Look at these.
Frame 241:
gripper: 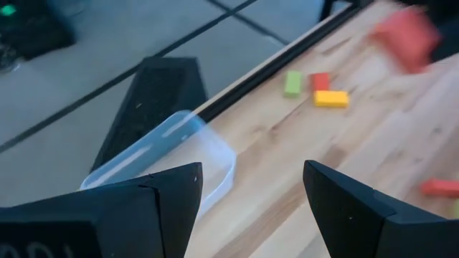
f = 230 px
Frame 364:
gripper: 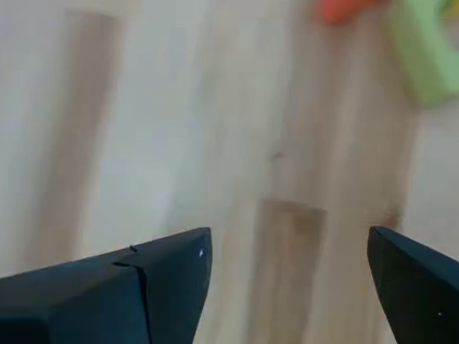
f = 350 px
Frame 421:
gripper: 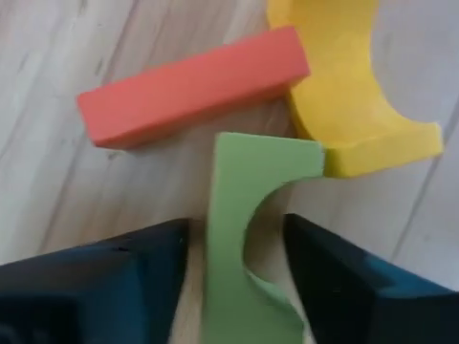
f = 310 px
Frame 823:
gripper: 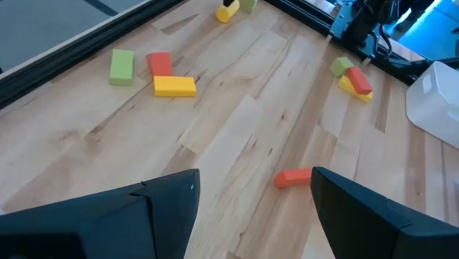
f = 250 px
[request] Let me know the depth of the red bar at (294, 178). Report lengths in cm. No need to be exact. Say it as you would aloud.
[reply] thirty-three centimetres
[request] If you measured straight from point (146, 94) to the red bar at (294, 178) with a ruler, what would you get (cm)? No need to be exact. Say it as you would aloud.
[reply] twenty-four centimetres
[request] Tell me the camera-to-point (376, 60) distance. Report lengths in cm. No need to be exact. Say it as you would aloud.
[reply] sixty-one centimetres
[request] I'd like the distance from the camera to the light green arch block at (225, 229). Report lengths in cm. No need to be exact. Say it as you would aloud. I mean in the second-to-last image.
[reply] eight centimetres
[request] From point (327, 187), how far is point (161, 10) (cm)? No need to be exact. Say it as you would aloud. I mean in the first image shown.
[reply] two hundred sixty-seven centimetres
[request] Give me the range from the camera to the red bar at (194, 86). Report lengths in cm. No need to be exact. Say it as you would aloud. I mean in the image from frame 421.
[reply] eight centimetres
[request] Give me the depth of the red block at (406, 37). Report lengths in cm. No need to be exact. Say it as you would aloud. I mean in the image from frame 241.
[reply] twenty-three centimetres
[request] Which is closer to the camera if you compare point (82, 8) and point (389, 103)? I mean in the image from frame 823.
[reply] point (389, 103)
